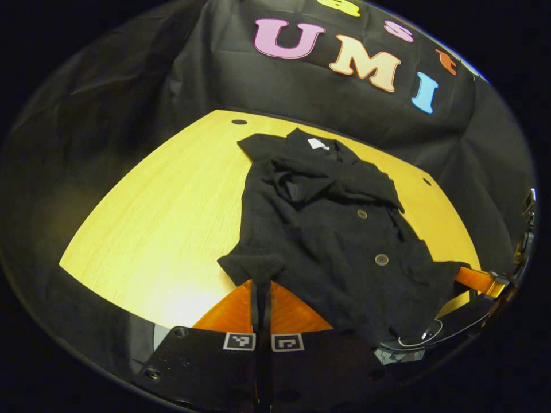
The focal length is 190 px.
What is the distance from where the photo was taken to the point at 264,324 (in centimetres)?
8.1

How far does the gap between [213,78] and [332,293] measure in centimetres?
93.7

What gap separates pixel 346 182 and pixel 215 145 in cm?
30.7

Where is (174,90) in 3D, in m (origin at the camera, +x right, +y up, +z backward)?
(-0.451, 0.612, -0.576)

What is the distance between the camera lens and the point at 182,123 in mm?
736

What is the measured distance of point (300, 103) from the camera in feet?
2.26

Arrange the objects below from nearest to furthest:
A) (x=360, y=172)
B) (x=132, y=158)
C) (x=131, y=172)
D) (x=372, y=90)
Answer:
1. (x=131, y=172)
2. (x=360, y=172)
3. (x=132, y=158)
4. (x=372, y=90)

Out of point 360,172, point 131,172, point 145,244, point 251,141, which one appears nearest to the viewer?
point 145,244

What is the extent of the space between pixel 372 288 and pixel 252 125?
0.58m

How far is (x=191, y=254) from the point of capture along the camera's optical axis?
19.8cm

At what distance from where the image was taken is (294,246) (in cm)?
22.2

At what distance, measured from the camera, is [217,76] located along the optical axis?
581mm

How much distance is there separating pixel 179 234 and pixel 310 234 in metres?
0.17

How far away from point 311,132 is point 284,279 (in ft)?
1.94

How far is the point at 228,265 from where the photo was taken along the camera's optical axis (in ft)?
0.57

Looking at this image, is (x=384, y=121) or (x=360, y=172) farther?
(x=384, y=121)

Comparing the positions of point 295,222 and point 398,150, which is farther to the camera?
point 398,150

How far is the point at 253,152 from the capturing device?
1.262 ft

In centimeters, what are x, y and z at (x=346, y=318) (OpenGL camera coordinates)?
(8.4, -14.2, -15.8)

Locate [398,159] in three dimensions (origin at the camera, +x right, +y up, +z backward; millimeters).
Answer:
(576, 246, -680)

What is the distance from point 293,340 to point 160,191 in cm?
29.4

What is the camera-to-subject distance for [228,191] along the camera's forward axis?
0.954 ft

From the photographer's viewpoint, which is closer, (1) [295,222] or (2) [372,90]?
(1) [295,222]
